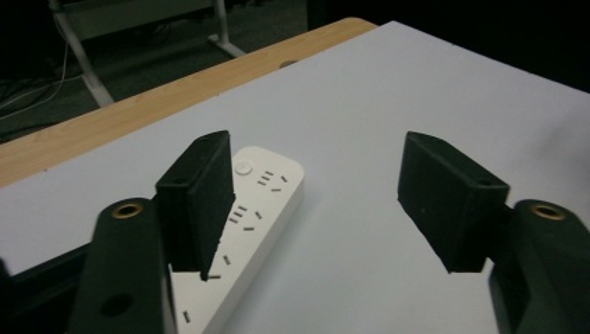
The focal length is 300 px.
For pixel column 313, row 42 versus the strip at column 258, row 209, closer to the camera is the strip at column 258, row 209.
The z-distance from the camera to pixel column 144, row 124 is 37.3 cm.
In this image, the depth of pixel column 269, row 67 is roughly 48.5 cm.
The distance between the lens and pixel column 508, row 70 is 47.0 cm.
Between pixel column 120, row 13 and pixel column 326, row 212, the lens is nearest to pixel column 326, row 212.
